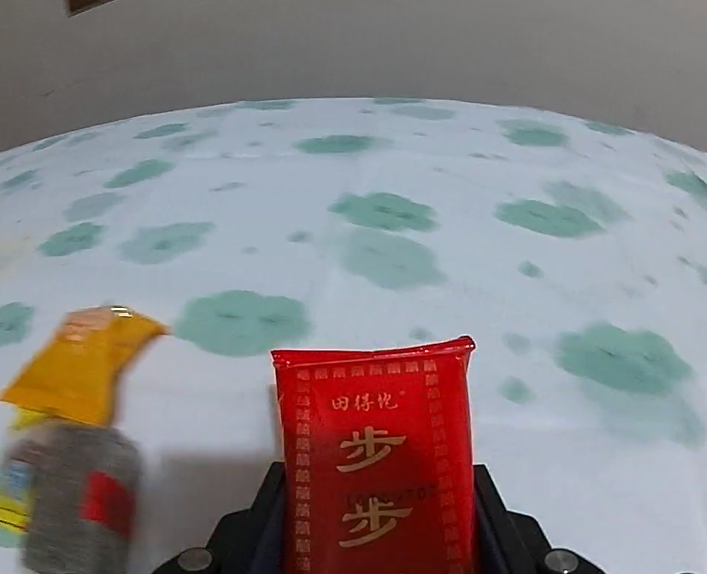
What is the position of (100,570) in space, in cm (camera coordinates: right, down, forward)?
(-8.2, 8.5, 10.5)

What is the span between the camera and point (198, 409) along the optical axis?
17.8 centimetres

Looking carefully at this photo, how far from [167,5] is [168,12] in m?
0.021

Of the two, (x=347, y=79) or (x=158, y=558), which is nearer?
(x=158, y=558)

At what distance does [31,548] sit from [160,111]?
1304 mm

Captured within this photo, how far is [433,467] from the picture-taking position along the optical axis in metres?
0.103

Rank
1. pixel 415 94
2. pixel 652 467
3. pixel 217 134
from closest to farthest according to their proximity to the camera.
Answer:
pixel 652 467 → pixel 217 134 → pixel 415 94

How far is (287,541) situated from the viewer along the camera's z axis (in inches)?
3.64

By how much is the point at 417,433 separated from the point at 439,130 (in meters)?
0.344

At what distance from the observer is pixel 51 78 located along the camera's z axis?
1.112m

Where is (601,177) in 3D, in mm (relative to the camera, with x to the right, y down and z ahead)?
(202, -98, 328)

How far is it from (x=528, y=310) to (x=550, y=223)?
0.090m

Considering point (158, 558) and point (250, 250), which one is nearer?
point (158, 558)

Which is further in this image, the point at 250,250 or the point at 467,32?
the point at 467,32

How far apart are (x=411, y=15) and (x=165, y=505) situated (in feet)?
3.611

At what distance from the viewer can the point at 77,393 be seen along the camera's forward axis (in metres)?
0.160

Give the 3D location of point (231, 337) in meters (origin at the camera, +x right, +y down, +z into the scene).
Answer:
(-0.058, 0.023, 0.208)

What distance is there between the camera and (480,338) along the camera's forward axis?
0.199 meters

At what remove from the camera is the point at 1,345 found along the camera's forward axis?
0.217 meters

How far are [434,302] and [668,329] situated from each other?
129mm

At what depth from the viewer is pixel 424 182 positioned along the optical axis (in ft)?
1.033

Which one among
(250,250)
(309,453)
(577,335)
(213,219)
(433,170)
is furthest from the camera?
(433,170)

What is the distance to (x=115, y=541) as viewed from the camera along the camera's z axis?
0.382 feet
